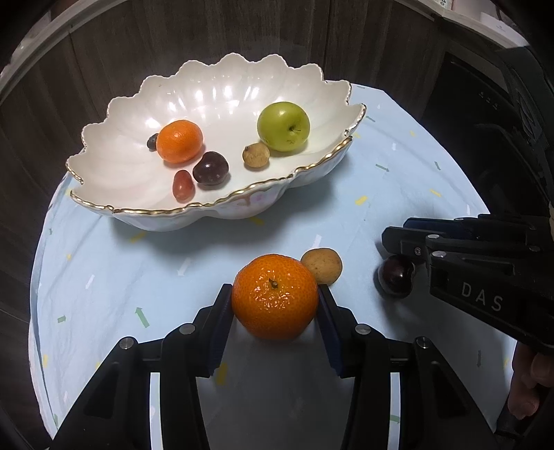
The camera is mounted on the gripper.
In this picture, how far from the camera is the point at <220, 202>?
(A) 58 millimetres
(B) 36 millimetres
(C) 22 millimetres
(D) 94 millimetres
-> (D) 94 millimetres
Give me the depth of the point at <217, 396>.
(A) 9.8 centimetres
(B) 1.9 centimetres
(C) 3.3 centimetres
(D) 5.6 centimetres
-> (A) 9.8 centimetres
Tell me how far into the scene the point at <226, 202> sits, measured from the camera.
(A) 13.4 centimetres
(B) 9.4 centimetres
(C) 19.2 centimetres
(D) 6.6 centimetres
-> (B) 9.4 centimetres
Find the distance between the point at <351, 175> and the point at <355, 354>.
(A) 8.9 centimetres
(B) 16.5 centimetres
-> (B) 16.5 centimetres
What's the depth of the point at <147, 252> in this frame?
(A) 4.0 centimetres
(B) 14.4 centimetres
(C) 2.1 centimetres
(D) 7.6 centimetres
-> (B) 14.4 centimetres
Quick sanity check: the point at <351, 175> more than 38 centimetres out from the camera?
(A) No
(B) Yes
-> (A) No
